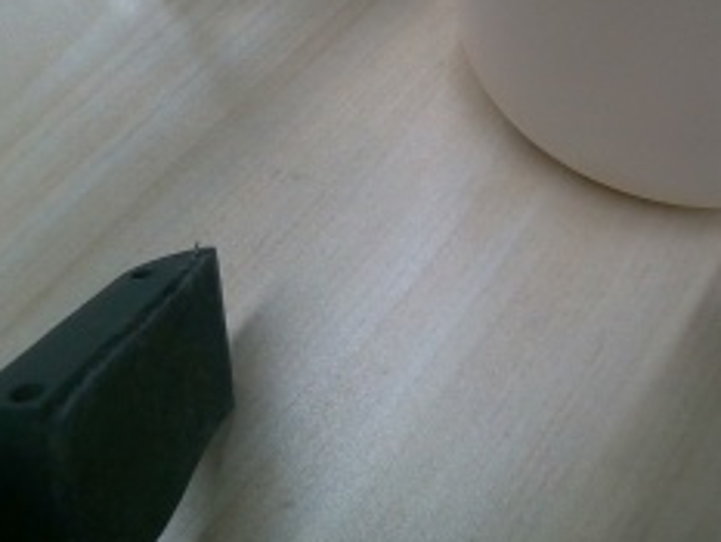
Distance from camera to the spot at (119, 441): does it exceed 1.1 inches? Yes.
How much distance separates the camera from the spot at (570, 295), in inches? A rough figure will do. 4 inches.
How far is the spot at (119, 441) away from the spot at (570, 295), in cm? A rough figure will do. 7 centimetres.
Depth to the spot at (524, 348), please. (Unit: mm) 102 millimetres.
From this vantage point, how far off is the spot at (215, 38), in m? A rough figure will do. 0.14 metres.
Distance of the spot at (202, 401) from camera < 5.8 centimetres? No.
